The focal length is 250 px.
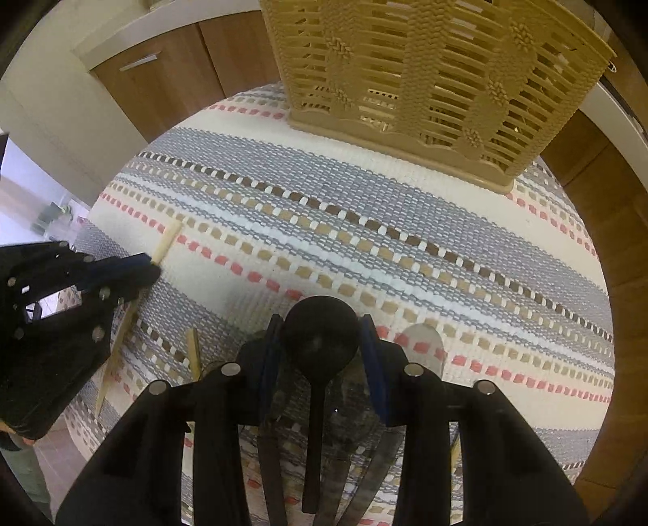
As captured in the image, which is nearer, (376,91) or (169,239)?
(376,91)

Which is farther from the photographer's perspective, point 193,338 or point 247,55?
point 247,55

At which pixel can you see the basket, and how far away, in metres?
(438, 81), 0.092 metres

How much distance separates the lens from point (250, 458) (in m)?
0.11

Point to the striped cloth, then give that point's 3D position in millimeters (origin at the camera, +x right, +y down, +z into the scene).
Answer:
[365, 251], at (25, -7, 145)

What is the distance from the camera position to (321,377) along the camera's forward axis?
98 mm

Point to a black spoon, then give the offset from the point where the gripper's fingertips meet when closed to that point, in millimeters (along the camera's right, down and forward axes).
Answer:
(320, 336), offset (-2, -5, -25)

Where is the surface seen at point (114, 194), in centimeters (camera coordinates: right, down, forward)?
(-21.2, -7.0, 18.1)

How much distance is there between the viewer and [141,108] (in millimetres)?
398

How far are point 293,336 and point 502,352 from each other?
12.9 centimetres

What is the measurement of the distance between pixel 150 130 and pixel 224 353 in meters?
0.69

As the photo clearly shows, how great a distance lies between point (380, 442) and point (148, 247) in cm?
20.9

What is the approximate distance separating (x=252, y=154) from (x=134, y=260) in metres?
0.12

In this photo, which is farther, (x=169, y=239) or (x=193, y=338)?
(x=169, y=239)

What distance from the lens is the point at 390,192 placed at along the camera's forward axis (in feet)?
0.51

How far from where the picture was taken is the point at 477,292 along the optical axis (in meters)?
0.13

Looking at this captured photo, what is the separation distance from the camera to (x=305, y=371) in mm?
99

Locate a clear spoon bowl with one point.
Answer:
(423, 344)

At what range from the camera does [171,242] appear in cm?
15.8

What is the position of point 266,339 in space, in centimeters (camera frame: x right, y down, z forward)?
(-2.3, 3.1, 9.7)

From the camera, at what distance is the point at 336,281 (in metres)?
0.14
